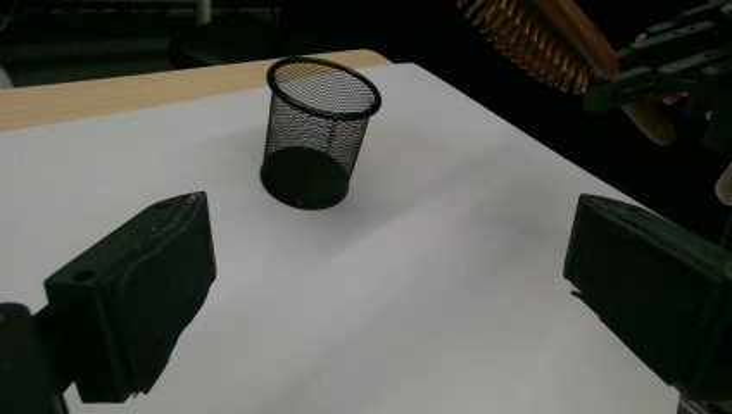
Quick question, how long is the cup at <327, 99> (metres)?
0.129 metres
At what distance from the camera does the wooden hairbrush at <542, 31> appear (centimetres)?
21.2 centimetres
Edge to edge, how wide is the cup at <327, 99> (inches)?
3.0 inches
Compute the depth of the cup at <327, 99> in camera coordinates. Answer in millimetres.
337 millimetres
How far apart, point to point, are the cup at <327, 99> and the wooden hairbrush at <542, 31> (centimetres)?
18.4 centimetres
